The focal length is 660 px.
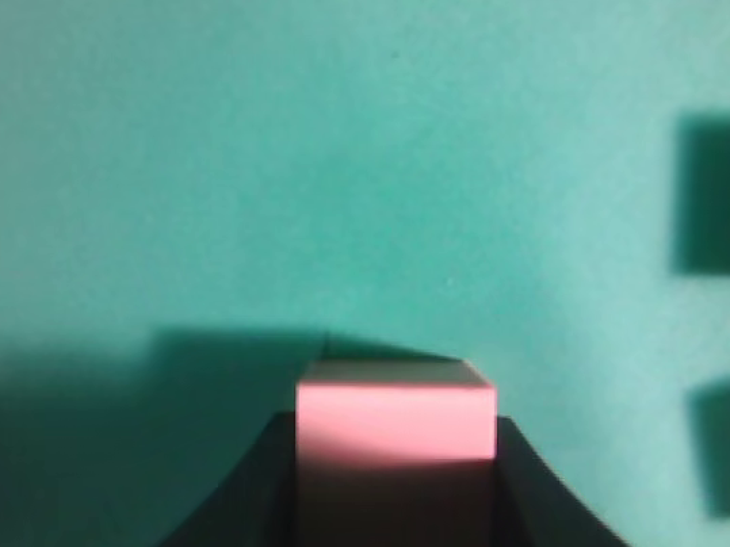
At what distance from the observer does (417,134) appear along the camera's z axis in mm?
121

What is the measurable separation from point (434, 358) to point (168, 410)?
0.053m

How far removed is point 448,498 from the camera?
0.329 ft

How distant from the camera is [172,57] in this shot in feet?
0.393

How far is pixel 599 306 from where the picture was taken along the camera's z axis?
129 mm

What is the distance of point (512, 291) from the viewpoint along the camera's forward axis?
0.128 meters

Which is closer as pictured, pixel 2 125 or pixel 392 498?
pixel 392 498

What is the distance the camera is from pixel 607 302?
0.129m

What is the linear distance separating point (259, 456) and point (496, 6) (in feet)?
0.281

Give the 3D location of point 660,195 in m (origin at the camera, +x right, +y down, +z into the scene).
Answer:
(0.056, -0.015, 0.124)

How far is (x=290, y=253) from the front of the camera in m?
0.127

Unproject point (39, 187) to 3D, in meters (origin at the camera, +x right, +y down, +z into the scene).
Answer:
(-0.059, -0.016, 0.125)

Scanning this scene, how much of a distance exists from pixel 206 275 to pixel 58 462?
49 mm

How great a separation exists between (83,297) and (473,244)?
0.245 ft

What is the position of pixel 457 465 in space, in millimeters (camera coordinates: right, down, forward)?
(14, 29, 100)

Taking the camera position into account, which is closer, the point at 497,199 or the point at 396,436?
the point at 396,436

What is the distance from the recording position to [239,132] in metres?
0.122

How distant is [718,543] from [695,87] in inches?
3.76

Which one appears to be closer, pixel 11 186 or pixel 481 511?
pixel 481 511

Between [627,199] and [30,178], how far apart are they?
4.35 inches

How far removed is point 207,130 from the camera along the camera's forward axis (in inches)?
4.80
